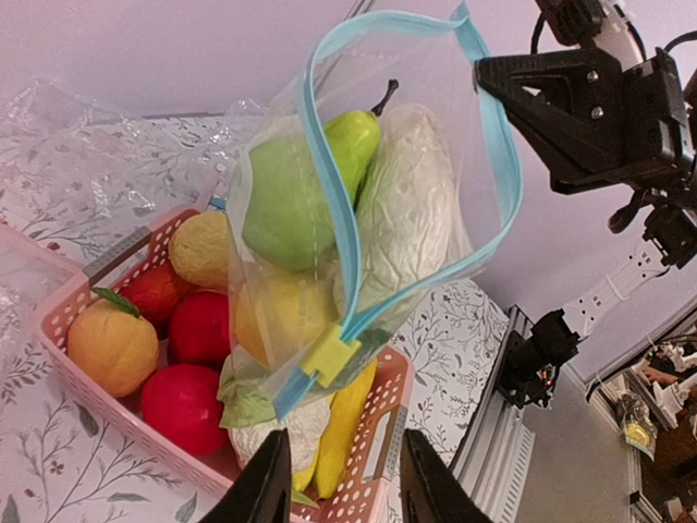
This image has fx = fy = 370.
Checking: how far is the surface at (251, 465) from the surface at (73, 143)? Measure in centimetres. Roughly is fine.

About 55 cm.

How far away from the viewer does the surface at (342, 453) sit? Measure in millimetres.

About 309 mm.

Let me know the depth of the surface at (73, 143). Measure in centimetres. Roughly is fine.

About 42 cm.

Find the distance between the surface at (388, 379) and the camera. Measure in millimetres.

About 377 mm.

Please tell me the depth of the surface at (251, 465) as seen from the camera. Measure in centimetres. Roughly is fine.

About 7 cm.

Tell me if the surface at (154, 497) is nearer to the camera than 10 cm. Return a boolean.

False

